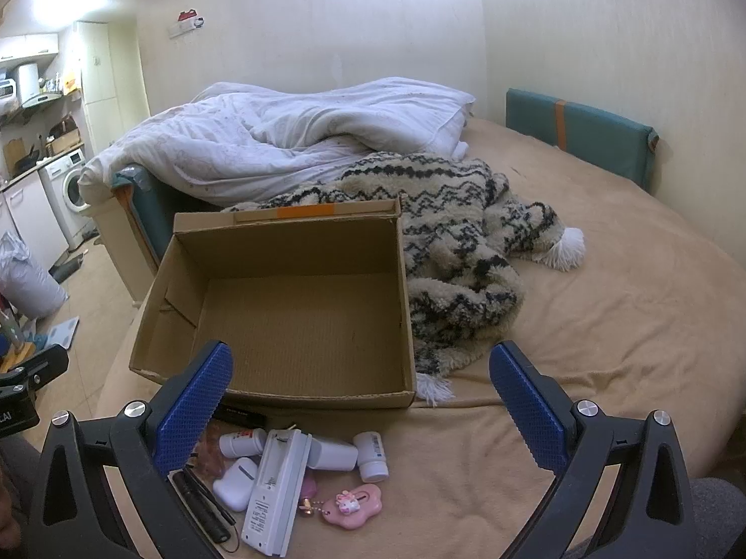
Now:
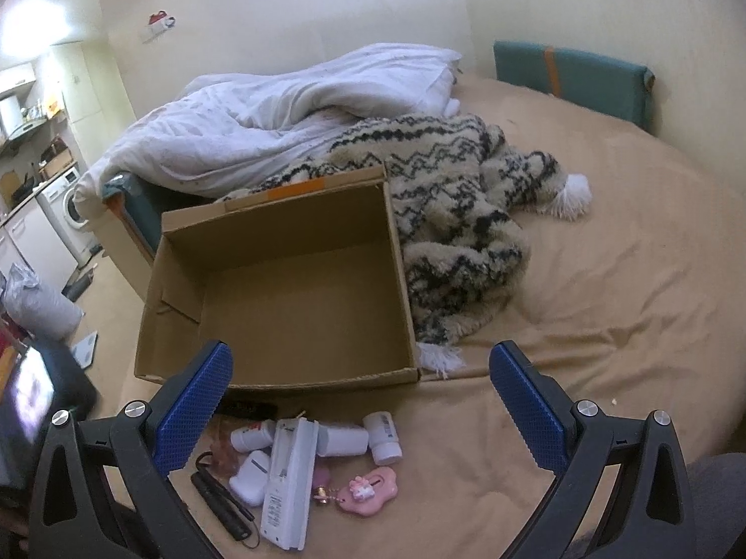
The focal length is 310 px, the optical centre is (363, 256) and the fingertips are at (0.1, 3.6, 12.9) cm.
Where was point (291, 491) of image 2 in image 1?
[279, 499]
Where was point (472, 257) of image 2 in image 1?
[470, 297]
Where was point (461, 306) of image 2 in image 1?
[454, 342]
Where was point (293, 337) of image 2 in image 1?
[291, 353]
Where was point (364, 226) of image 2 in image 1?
[372, 255]
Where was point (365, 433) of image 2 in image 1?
[355, 450]
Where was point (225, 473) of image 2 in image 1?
[210, 476]
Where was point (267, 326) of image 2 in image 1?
[266, 339]
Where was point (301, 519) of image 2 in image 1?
[286, 527]
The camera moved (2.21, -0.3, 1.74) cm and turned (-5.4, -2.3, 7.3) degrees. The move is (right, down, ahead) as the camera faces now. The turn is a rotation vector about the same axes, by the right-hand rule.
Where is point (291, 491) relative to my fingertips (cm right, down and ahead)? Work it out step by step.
Match in image 1: (279, 499)
Lens distortion: too large to triangulate
Depth by eye ≈ 18.9 cm
Right of the camera ≈ -5.8 cm
Down from the camera ≈ 18.7 cm
Offset = (right, down, depth) - fingertips = (-5.8, 18.7, 18.9) - (0.1, 3.6, 12.9) = (-5.9, 15.1, 6.0) cm
Would closing now pinch that exact spot? no
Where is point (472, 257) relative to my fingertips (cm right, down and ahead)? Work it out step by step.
Match in image 1: (470, 297)
Lens distortion: too large to triangulate
Depth by eye ≈ 30.9 cm
Right of the camera ≈ 11.3 cm
Down from the camera ≈ 0.1 cm
Offset = (right, down, depth) - fingertips = (11.3, 0.1, 30.9) - (0.1, 3.6, 12.9) = (11.2, -3.5, 18.0) cm
Would closing now pinch that exact spot? no
